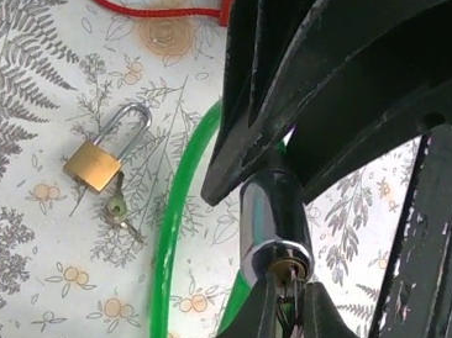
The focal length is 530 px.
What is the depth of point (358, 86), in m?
0.18
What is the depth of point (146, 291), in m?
0.38
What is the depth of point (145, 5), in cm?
40.7
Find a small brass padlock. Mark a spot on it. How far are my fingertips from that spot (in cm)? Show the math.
Where the fingertips would meet: at (292, 287), depth ≈ 14.9 cm
Small brass padlock: at (92, 165), depth ≈ 36.7 cm
Ahead = object depth − fingertip depth = 36.7 − 14.9 = 21.8 cm
Right of the fingertips ≈ -14.2 cm
Down from the fingertips ≈ -5.6 cm
Straight-line distance = √(ahead² + right² + down²) = √(21.8² + (-14.2)² + (-5.6)²) = 26.6 cm
